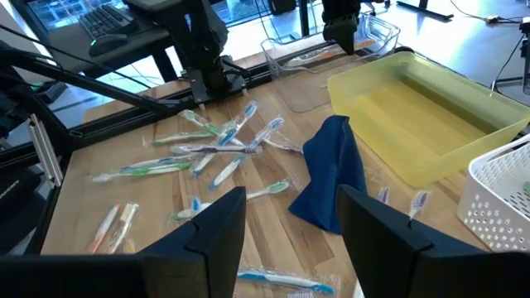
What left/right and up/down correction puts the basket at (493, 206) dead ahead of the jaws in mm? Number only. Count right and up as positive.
[216, -94]
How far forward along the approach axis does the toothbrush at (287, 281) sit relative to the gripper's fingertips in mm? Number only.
143
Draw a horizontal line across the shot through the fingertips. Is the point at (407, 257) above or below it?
below
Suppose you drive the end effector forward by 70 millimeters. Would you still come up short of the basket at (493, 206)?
yes
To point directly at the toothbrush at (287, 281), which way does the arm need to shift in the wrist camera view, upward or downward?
down
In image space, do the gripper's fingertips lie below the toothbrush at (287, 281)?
no
